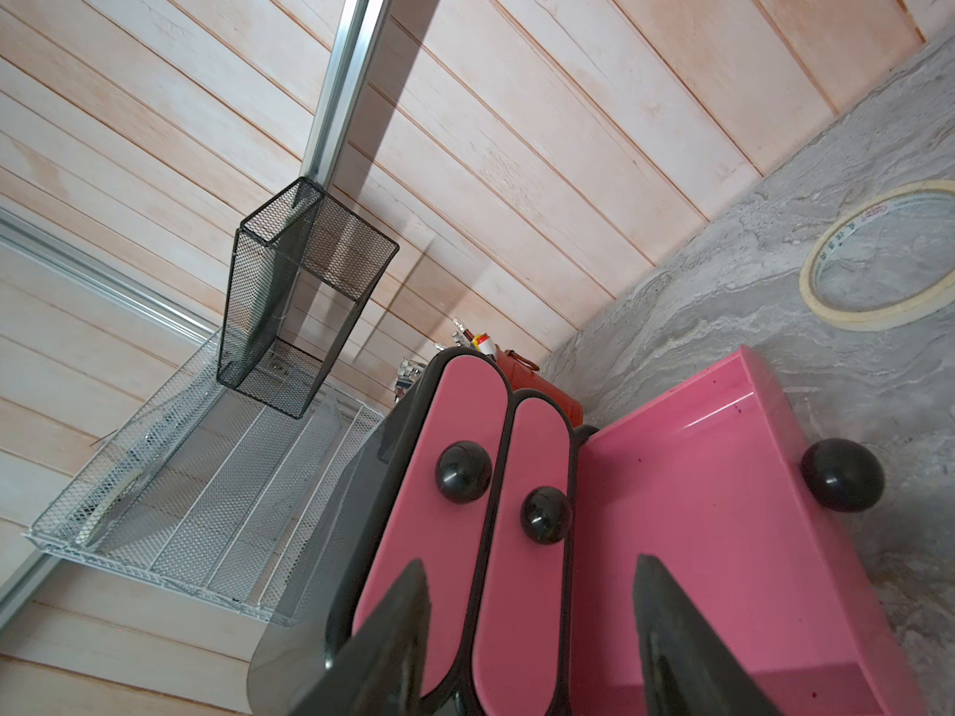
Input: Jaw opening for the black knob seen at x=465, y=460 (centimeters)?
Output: 2.9 centimeters.
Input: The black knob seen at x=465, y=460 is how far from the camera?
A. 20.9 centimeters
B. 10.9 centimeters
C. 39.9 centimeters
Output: A.
